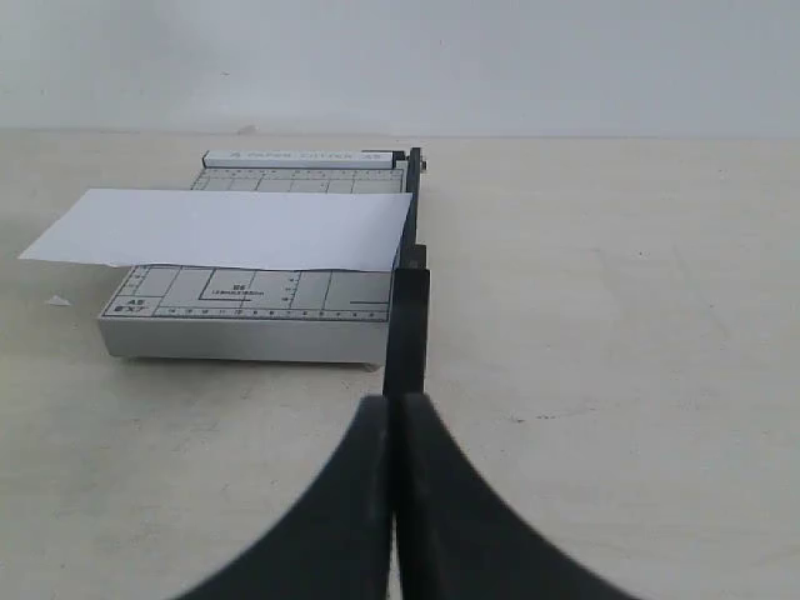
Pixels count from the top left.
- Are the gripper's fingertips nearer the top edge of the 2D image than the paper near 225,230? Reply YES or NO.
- NO
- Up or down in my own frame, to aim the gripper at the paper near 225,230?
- down
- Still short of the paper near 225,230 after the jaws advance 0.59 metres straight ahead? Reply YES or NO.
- NO
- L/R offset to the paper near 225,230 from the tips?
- 0.120 metres to the left
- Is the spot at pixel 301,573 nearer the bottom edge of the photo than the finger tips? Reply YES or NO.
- YES
